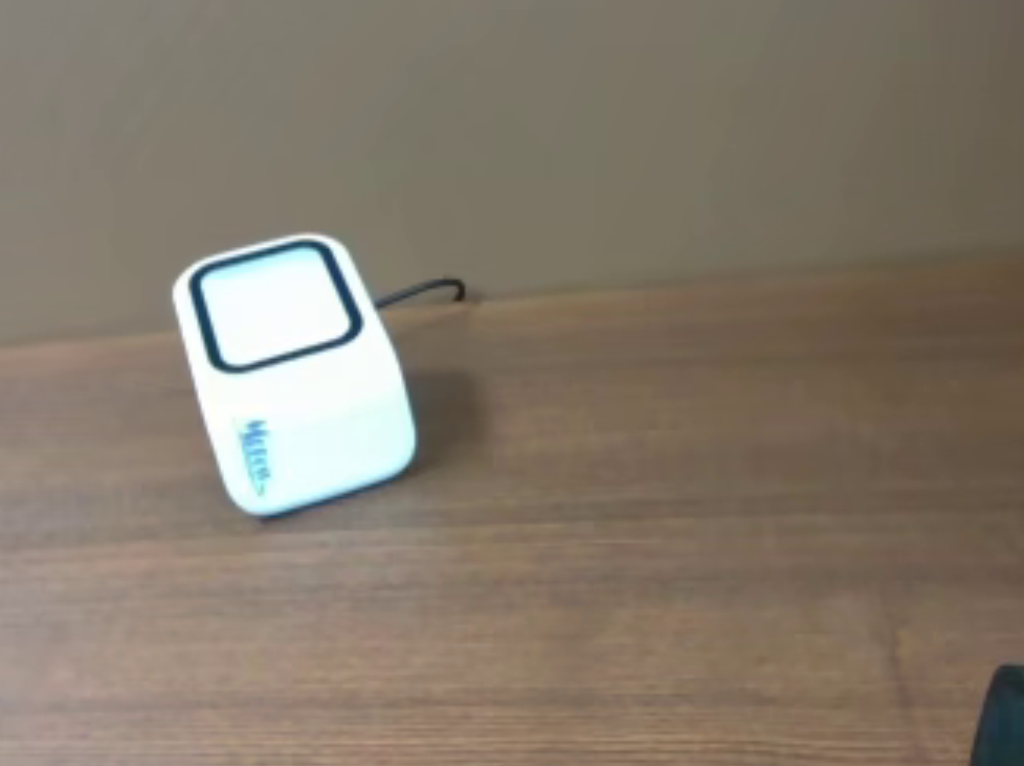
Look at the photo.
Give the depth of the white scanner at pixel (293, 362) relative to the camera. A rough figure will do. 46 cm
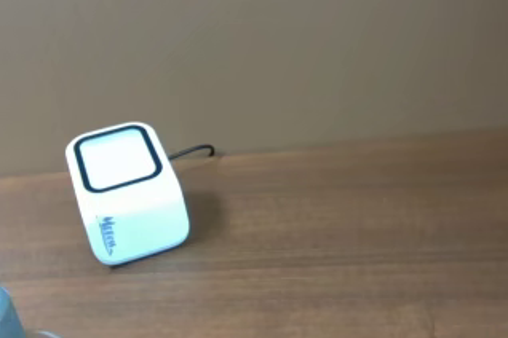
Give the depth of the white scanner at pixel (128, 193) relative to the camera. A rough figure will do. 45 cm
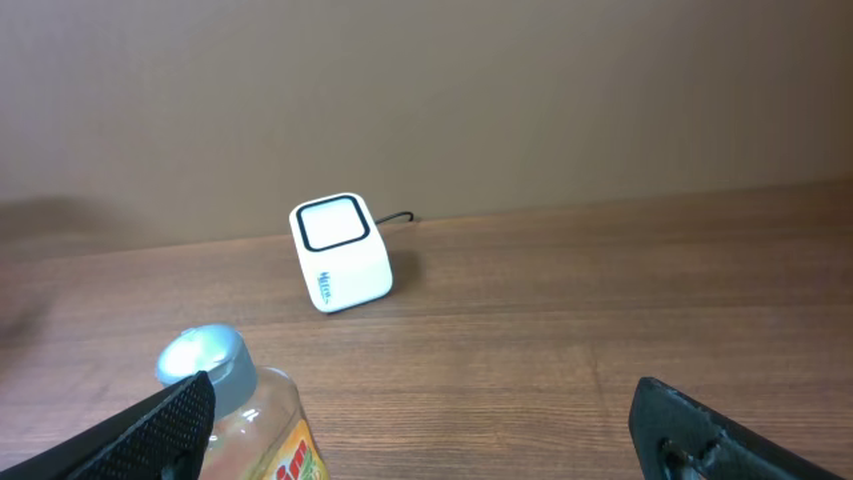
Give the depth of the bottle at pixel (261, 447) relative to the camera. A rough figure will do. 17 cm
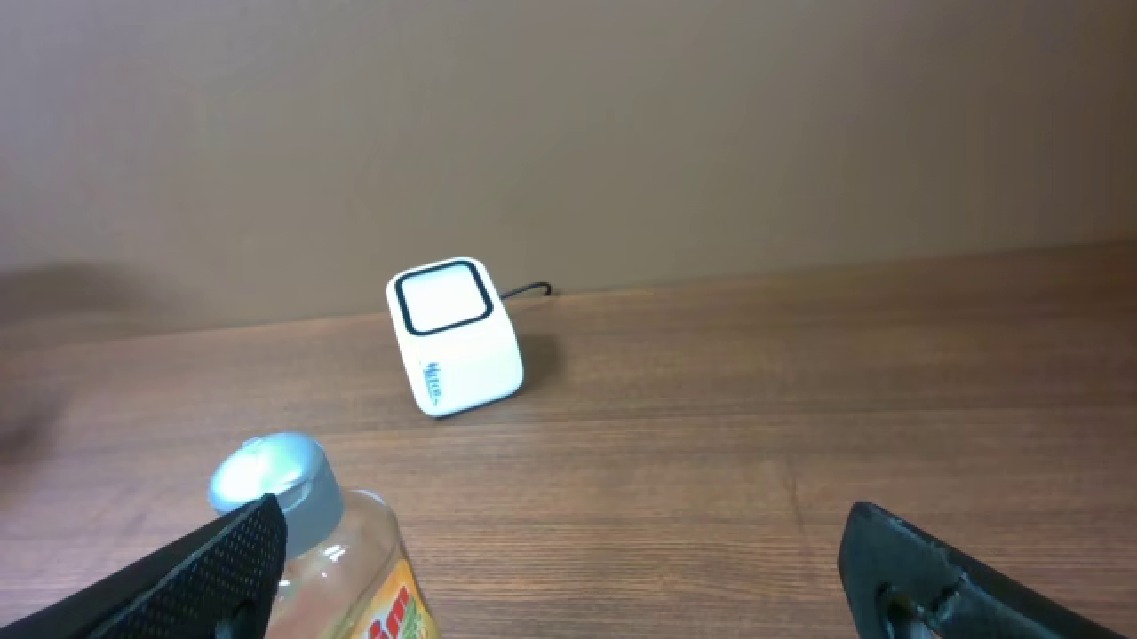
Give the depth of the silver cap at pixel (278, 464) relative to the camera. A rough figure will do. 16 cm
